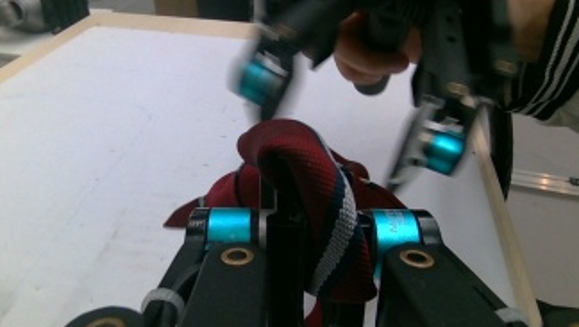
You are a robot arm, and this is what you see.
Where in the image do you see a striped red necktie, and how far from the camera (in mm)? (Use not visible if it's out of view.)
(315, 195), 81 millimeters
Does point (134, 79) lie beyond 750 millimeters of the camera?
nope
